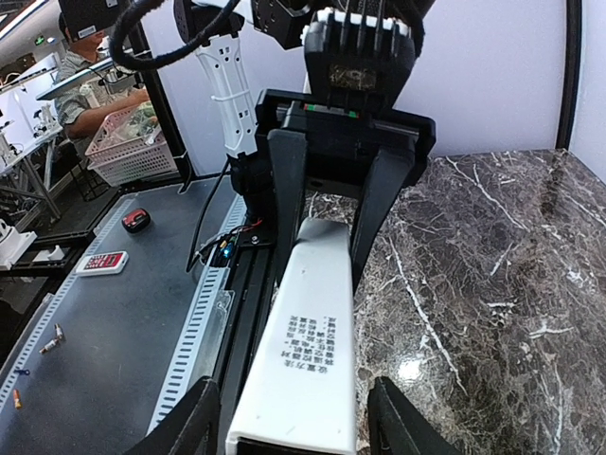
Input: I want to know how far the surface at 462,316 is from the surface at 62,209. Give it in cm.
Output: 378.5
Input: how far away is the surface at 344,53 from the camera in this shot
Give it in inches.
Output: 3.6
